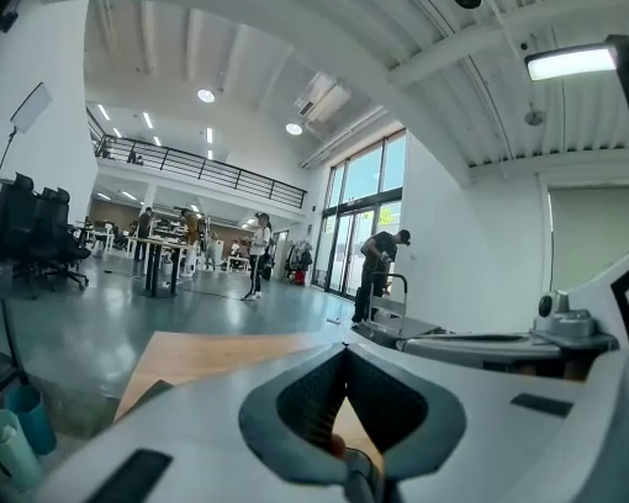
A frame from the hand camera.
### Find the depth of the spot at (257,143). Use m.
Depth: 6.0 m.

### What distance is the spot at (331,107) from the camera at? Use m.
The camera is 4.3 m from the spot at (331,107).

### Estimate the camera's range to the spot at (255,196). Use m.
Somewhere near 6.2 m.

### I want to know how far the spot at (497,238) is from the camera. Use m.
Somewhere near 1.7 m.

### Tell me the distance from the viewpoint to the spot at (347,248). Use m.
Looks like 5.0 m.

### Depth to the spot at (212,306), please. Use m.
2.6 m.

